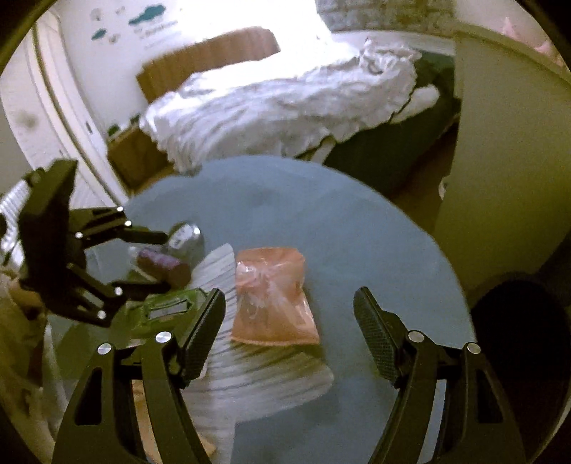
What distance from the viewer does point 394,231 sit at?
6.57 inches

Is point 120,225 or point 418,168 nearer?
point 120,225

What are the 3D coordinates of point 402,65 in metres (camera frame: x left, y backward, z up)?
(-0.524, -0.667, 0.783)

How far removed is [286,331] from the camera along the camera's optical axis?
5.09 inches

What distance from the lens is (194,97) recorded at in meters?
1.35

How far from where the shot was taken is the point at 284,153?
49.5cm

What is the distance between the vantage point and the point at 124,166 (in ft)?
4.77

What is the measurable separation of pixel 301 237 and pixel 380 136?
608mm

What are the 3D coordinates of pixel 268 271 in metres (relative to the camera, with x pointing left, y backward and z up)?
(0.013, -0.152, -0.022)

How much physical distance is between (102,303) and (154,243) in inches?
3.87

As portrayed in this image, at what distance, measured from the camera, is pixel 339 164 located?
0.57 meters

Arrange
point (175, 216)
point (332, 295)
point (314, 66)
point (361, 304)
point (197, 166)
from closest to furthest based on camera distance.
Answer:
point (361, 304)
point (332, 295)
point (175, 216)
point (197, 166)
point (314, 66)

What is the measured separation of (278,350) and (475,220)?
58.8 cm

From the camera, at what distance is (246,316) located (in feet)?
0.46

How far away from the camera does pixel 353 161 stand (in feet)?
1.94

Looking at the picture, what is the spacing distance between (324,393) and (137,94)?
7.985 ft

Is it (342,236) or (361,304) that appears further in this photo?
(342,236)
